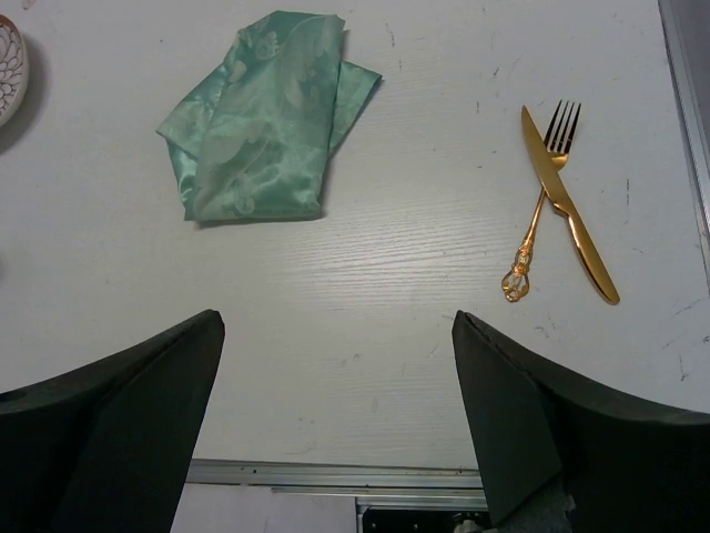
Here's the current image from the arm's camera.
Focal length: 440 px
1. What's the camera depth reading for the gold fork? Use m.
0.429 meters.
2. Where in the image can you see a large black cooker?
The camera can't see the large black cooker from here.
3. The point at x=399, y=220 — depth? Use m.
0.461 meters.
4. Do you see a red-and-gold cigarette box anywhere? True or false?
False.
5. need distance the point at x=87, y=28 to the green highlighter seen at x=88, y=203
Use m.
I don't see the green highlighter anywhere in the frame.
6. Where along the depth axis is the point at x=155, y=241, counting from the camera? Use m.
0.528 meters.
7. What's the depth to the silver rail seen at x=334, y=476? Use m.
0.434 meters.
